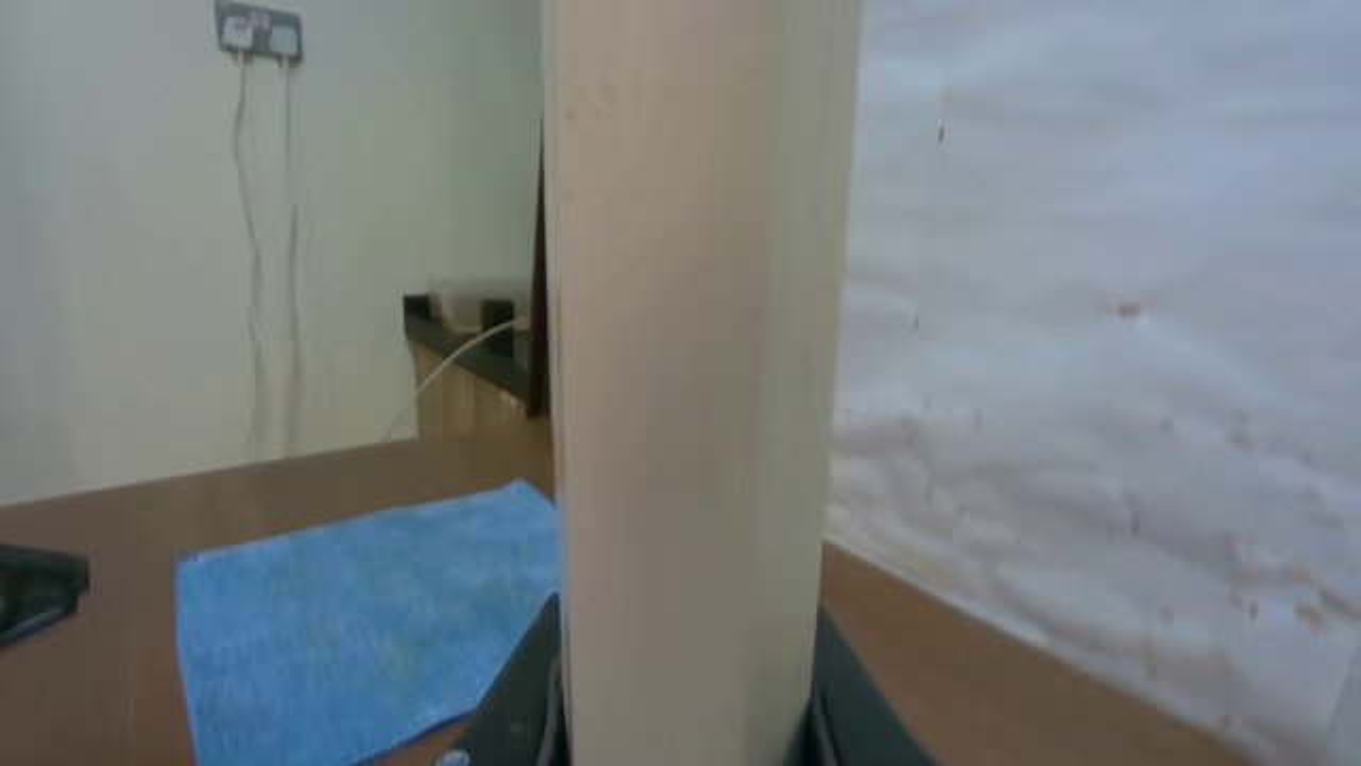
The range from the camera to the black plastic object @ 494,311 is 1451 millimeters.
